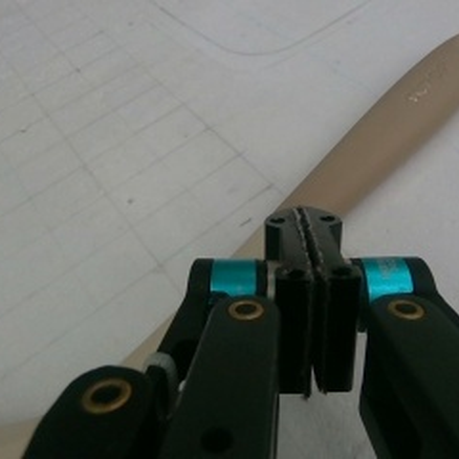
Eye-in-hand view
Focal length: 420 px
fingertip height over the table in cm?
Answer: about 1.8 centimetres
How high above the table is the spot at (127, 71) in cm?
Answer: about 0.0 centimetres
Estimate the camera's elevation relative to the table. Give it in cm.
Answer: about 11.7 centimetres
